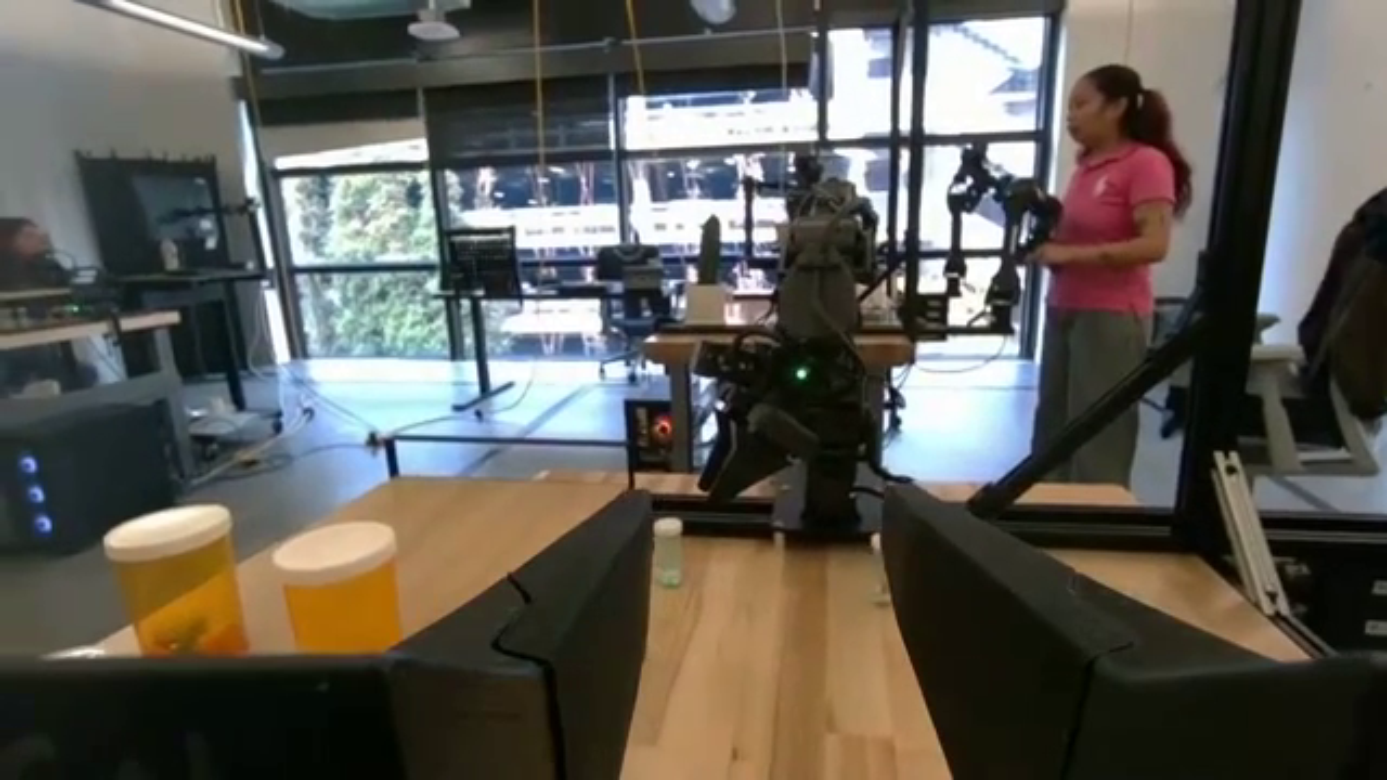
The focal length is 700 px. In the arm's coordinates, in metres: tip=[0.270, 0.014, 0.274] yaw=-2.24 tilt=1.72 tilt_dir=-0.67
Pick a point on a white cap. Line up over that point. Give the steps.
White cap: at (180, 529)
Going straight down, the gripper lands: below the image
Error right in the image ≈ -0.242 m
Error up in the image ≈ 0.183 m
Image right, in the arm's axes = (cos(yaw), sin(yaw)) = (cos(-2.24), sin(-2.24)) = (-0.620, -0.784)
Image up, in the arm's axes = (-sin(yaw), cos(yaw)) = (0.784, -0.620)
Move = error right * image right + error up * image up = -0.242 * (-0.620, -0.784) + 0.183 * (0.784, -0.620) = (0.294, 0.076) m
Target = tip + move = (0.270, 0.014) + (0.294, 0.076) = (0.564, 0.090) m
Distance to move = sqrt(0.294^2 + 0.076^2) = 0.304 m
Lined up to begin with (within 0.02 m)? 0.304 >= 0.02, so no
